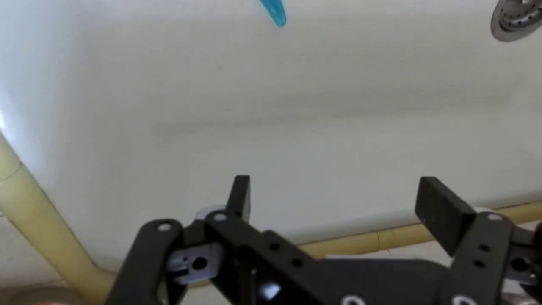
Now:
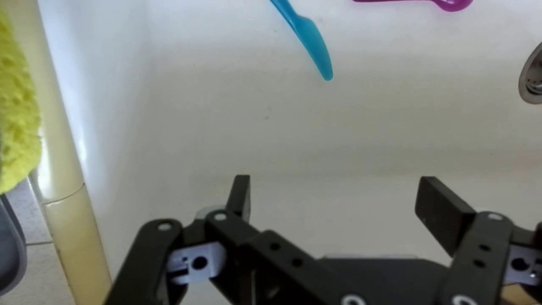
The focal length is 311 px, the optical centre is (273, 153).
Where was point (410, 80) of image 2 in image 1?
[373, 21]
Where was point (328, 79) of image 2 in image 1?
[281, 24]
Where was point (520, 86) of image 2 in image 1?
[493, 23]
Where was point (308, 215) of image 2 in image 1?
[273, 157]
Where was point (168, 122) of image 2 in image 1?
[118, 76]
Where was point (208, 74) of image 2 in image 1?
[151, 26]
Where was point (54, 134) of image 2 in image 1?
out of view
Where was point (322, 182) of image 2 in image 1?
[285, 127]
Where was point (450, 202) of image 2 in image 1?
on the gripper
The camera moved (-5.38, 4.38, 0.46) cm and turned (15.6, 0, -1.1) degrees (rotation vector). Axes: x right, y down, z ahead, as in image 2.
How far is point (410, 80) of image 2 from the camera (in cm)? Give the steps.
Match in image 1: (373, 21)
Lens distortion: small
Corrected for the turn = (373, 21) rotated by (-15.6, 0, 1.1) degrees = (367, 114)
Disparity in x = 367 - 410 = -43 px
Pixels from centre = 367 - 273 = 94 px
Depth = (focal length * move right - pixels from centre * move ahead) / disparity = (311 * (-5.38) - 94 * 0.46) / (-43) = (-1673.18 - 43.24) / (-43) = -1716.42 / (-43) = 39.9 cm
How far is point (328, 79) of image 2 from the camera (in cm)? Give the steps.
Match in image 1: (281, 24)
Lens distortion: small
Corrected for the turn = (281, 24) rotated by (-15.6, 0, 1.1) degrees = (282, 115)
Disparity in x = 282 - 328 = -46 px
Pixels from centre = 282 - 273 = 9 px
Depth = (focal length * move right - pixels from centre * move ahead) / disparity = (311 * (-5.38) - 9 * 0.46) / (-46) = (-1673.18 - 4.14) / (-46) = -1677.32 / (-46) = 36.5 cm
